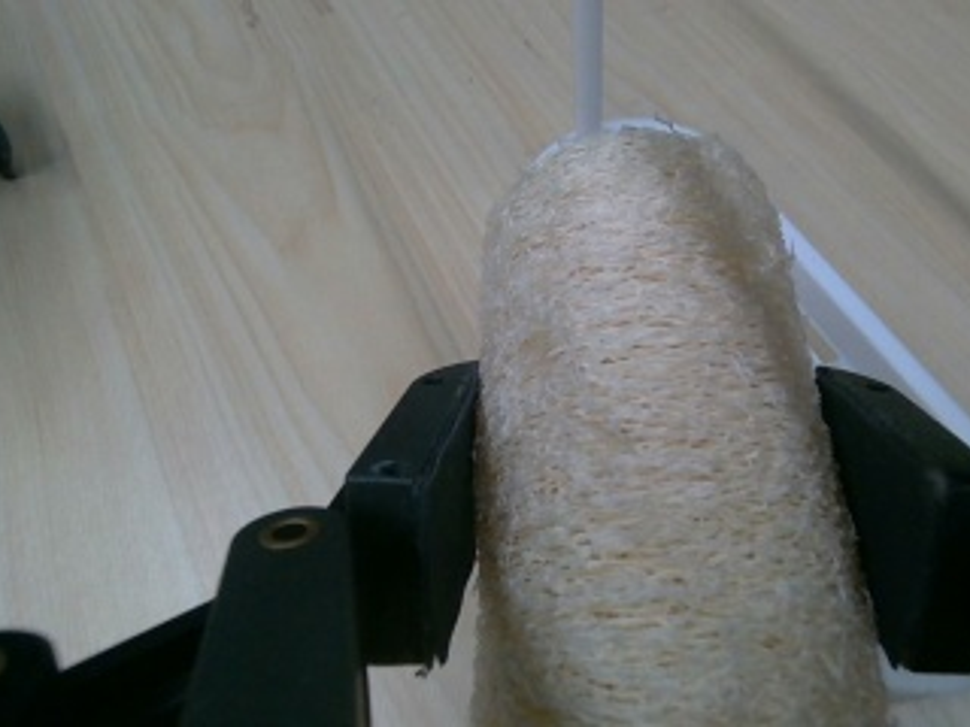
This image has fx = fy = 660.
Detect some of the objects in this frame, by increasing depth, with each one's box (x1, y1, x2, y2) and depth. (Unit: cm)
1. black plastic object: [182, 509, 367, 727], 6.2 cm
2. black plastic object: [55, 603, 212, 727], 7.2 cm
3. black plastic object: [333, 360, 479, 666], 8.0 cm

